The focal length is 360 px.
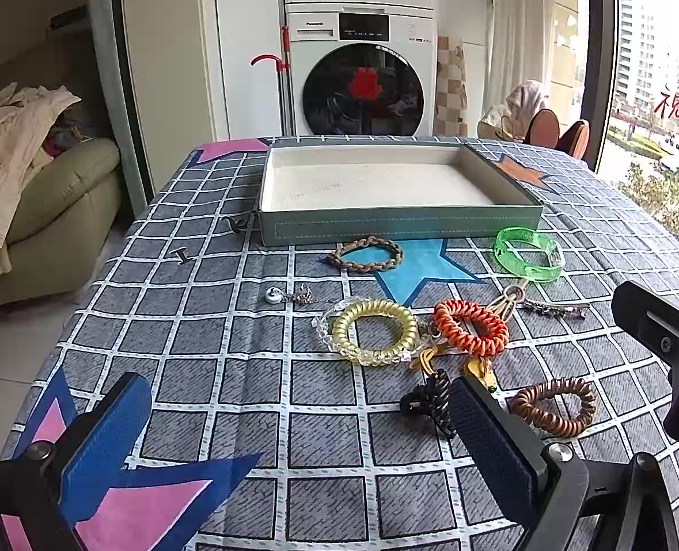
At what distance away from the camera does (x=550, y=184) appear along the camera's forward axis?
47.7cm

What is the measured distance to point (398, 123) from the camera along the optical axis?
4.460 feet

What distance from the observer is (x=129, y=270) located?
289 millimetres

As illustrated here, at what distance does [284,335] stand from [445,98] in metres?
1.490

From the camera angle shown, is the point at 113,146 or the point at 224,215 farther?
the point at 113,146

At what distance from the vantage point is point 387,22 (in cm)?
110.4

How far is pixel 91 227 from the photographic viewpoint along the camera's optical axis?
0.857 metres

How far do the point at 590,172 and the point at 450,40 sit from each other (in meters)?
1.044

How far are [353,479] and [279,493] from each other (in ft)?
0.120

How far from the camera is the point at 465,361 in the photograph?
216mm

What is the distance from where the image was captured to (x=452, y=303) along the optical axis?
0.244m

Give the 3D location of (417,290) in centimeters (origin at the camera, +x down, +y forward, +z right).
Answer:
(1.2, 27.2, 6.1)

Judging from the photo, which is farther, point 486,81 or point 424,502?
point 486,81

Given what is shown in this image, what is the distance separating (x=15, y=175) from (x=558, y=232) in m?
1.230

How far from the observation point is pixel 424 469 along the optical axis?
0.520ft

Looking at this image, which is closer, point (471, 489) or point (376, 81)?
point (471, 489)

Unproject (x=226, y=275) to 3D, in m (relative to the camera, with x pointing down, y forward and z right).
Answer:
(0.000, 0.284, -0.093)
